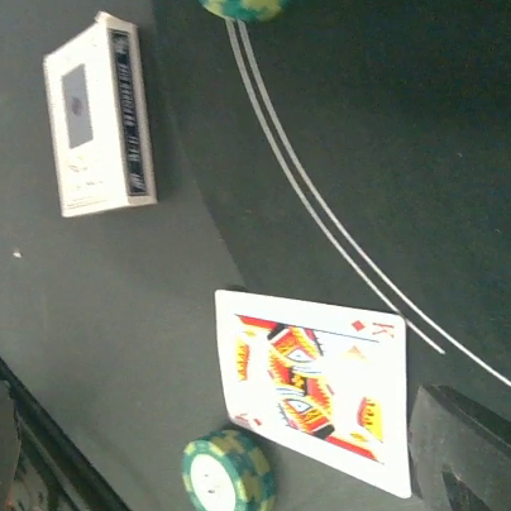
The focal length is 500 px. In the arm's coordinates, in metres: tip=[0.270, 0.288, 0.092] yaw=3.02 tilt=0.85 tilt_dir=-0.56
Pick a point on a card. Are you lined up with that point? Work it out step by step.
Card: pixel (313, 372)
Going straight down, the gripper lands at: (411, 322)
Error right in the image ≈ -0.036 m
Error up in the image ≈ -0.028 m
Image right, in the arm's axes = (cos(yaw), sin(yaw)) = (cos(3.02), sin(3.02)) = (-0.993, 0.121)
Image up, in the arm's axes = (-sin(yaw), cos(yaw)) = (-0.121, -0.993)
Move = error right × image right + error up × image up = -0.036 × (-0.993, 0.121) + (-0.028) × (-0.121, -0.993) = (0.039, 0.023) m
Goal = tip + move = (0.270, 0.288) + (0.039, 0.023) = (0.309, 0.311) m
Length of the move = √(0.039² + 0.023²) = 0.045 m
Lined up (within 0.02 m)? 0.045 ≥ 0.02, so no
